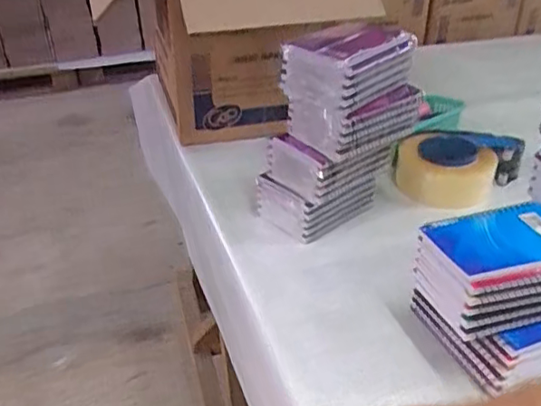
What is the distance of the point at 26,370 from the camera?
1503 mm

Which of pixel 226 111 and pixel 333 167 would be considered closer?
pixel 333 167

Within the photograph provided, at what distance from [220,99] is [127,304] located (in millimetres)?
919

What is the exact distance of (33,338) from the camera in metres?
1.560

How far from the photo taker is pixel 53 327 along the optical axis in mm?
1586

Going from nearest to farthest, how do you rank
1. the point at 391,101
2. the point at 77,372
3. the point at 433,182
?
the point at 391,101, the point at 433,182, the point at 77,372

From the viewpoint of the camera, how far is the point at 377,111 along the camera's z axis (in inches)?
24.11

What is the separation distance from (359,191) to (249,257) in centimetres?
15.3

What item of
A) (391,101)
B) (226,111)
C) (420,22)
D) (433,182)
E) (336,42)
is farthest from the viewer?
(420,22)

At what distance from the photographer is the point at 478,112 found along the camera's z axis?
39.90 inches

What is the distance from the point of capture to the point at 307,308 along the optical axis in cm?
58.8

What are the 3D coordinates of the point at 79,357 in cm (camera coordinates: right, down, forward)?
(-50.9, 41.1, 152.4)

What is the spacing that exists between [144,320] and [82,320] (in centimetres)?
17.8

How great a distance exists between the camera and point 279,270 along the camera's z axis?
2.149ft

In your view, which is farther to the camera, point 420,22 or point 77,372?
point 77,372

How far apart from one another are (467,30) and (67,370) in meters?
1.299

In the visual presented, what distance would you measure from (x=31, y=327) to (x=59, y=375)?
7.06 inches

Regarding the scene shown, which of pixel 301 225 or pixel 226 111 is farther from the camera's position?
pixel 226 111

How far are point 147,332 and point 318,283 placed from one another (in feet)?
3.398

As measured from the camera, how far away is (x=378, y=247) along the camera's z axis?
65.5cm

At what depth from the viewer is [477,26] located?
134.3cm

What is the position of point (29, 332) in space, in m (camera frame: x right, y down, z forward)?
(-0.662, 0.355, 1.572)

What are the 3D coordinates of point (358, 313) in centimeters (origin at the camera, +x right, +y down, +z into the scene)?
(8.5, 10.6, 55.7)
